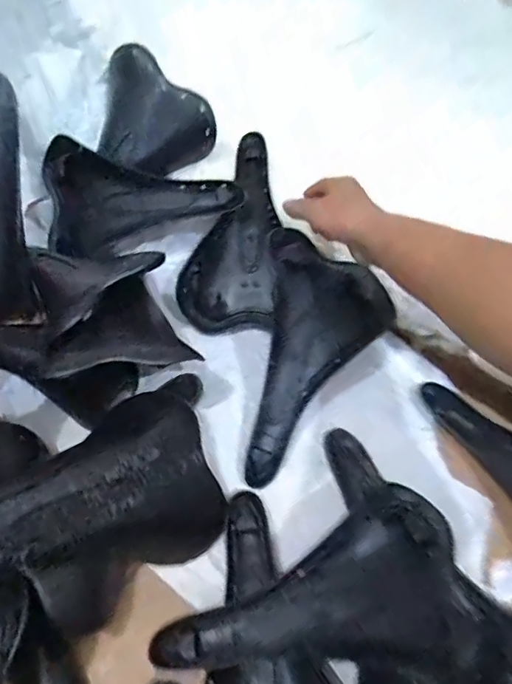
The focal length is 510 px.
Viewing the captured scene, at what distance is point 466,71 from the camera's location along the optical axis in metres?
0.939

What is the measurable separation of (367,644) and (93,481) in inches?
9.71

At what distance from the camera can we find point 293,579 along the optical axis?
1.375ft

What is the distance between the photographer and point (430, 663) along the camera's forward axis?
0.379 meters

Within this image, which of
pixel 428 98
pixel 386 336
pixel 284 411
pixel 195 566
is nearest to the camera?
pixel 195 566

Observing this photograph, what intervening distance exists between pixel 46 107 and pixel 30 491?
19.24 inches

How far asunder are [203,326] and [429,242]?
0.280 metres

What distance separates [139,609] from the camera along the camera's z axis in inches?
17.40

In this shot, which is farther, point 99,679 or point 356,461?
point 356,461

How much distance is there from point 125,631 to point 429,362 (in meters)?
0.403

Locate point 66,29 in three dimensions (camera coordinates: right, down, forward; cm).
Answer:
(-22.1, -36.3, 59.4)

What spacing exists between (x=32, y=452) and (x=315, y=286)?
0.324 m

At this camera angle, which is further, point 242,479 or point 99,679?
point 242,479

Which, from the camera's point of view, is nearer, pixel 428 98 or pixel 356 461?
pixel 356 461

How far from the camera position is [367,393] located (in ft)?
1.843

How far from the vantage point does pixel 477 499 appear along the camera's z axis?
503mm

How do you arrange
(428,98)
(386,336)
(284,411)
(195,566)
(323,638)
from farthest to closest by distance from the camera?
(428,98)
(386,336)
(284,411)
(195,566)
(323,638)

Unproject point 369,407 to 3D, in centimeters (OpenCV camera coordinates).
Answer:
(12.4, 7.1, 55.5)

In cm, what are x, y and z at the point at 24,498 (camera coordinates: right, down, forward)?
(-16.4, 11.1, 36.2)

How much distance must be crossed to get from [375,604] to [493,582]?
0.136 meters

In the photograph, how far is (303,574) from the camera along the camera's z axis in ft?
1.377

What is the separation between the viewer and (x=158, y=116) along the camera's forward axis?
1.978 feet

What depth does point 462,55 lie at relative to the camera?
916 millimetres
